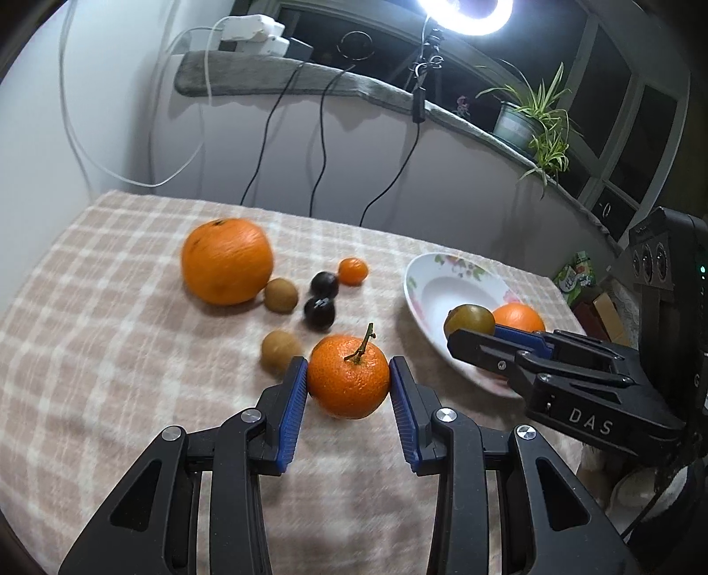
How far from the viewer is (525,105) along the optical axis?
0.410 m

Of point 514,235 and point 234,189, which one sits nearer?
point 234,189

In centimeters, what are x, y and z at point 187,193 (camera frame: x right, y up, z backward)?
(-31.0, 19.2, -43.2)

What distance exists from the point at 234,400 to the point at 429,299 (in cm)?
19.7

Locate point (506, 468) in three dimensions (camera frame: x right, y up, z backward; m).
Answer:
(0.048, -0.054, -0.061)

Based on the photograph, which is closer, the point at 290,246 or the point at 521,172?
the point at 290,246

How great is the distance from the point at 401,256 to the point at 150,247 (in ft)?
0.923

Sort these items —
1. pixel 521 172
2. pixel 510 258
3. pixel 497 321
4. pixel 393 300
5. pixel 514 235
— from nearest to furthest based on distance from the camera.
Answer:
1. pixel 497 321
2. pixel 393 300
3. pixel 521 172
4. pixel 514 235
5. pixel 510 258

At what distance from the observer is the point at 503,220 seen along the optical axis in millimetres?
583

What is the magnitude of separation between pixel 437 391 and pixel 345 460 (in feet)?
0.311

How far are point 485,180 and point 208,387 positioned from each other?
603 millimetres

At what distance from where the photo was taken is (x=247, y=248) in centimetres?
17.7

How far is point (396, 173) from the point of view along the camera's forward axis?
479 millimetres

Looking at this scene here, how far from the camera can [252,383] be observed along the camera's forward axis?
0.157 m

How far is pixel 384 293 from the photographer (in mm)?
266

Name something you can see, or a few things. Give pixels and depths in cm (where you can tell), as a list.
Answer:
- checked tablecloth (88, 309)
- stemmed mandarin (348, 377): 10.4 cm

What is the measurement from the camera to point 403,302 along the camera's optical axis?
0.867ft

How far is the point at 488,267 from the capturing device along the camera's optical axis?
1.296 ft
